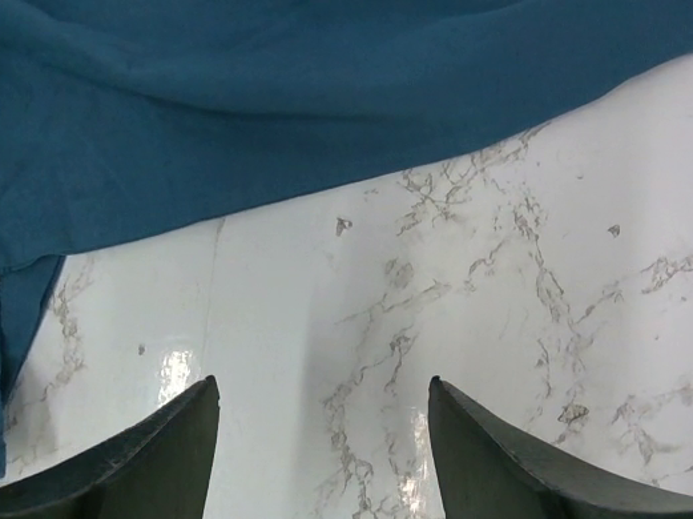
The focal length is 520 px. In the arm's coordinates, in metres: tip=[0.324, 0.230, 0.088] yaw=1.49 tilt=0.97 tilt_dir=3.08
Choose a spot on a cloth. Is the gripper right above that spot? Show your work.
Cloth: pixel (75, 125)
Going straight down, the gripper lands at: (328, 388)
Gap right in the picture: about -0.112 m
Gap up in the picture: about 0.117 m
Picture right, in the arm's axes = (cos(yaw), sin(yaw)) = (cos(1.49), sin(1.49)) = (0.081, 0.997)
Picture up, in the arm's axes = (-sin(yaw), cos(yaw)) = (-0.997, 0.081)
Move = gap right * picture right + gap up * picture up = -0.112 * (0.081, 0.997) + 0.117 * (-0.997, 0.081) = (-0.126, -0.102) m
Target = tip + move = (0.324, 0.230) + (-0.126, -0.102) = (0.198, 0.128) m
Length of the move = sqrt((-0.126)^2 + (-0.102)^2) = 0.162 m
Lined up (within 0.02 m)? 0.162 >= 0.02, so no
